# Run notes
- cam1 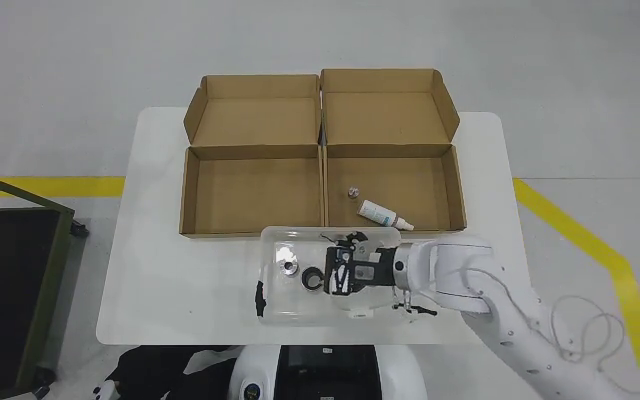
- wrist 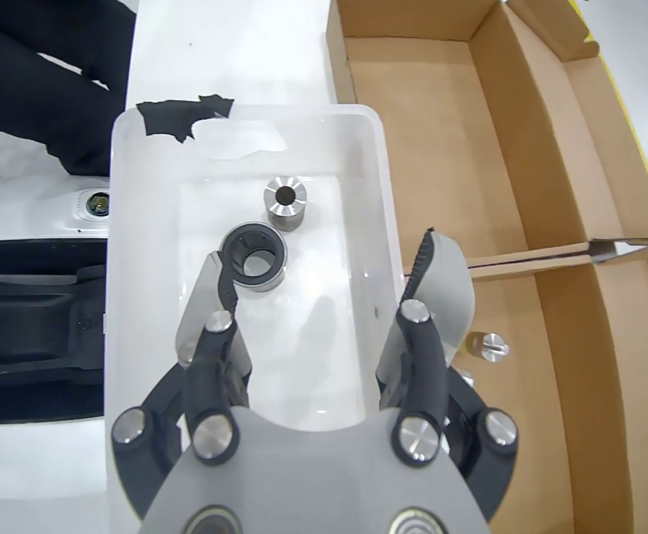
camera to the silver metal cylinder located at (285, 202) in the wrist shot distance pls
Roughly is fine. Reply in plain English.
The depth is 24 cm.

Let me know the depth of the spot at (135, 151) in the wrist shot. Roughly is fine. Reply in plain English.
It's 20 cm away.

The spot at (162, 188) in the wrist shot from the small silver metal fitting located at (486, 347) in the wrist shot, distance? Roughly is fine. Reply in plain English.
About 35 cm.

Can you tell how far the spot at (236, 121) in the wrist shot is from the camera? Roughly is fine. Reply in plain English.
Around 20 cm.

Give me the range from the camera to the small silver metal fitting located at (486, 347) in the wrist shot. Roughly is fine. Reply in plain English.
Roughly 24 cm from the viewpoint.

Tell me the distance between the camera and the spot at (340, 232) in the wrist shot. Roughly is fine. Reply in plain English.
It's 29 cm away.

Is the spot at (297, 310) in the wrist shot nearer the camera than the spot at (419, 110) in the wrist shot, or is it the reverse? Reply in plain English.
It looks like the spot at (297, 310) in the wrist shot is nearer.

